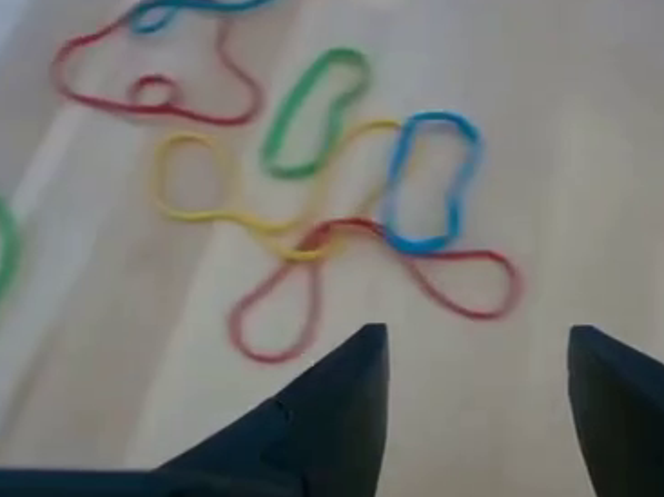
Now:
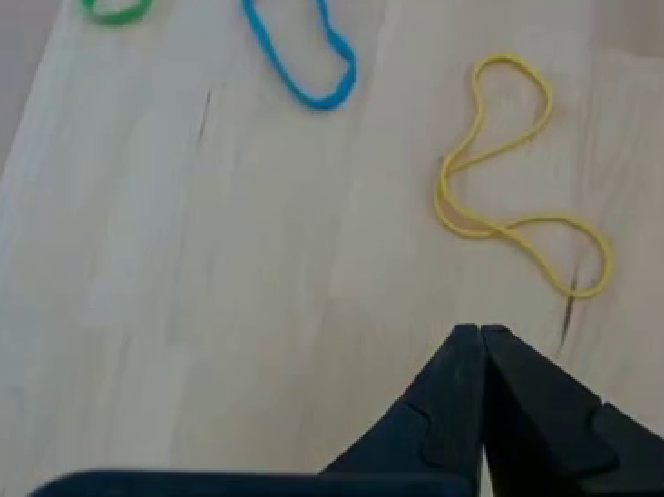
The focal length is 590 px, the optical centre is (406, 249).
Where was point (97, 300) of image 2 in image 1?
hidden
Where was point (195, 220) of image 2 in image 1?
hidden
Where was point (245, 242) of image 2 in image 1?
[417, 412]
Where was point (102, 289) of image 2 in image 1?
hidden
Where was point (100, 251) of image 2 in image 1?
hidden
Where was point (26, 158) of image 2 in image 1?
[200, 310]
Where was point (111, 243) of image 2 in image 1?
hidden
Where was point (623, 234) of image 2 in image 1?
out of view
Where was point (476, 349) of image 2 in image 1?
on the gripper
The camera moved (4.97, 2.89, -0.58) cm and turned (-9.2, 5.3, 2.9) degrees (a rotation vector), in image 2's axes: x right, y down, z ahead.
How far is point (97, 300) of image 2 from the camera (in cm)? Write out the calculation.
Same point in image 1: hidden, so can't triangulate
Depth ≈ 22.7 cm
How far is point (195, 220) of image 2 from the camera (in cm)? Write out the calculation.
Same point in image 1: hidden, so can't triangulate
Depth ≈ 23.6 cm
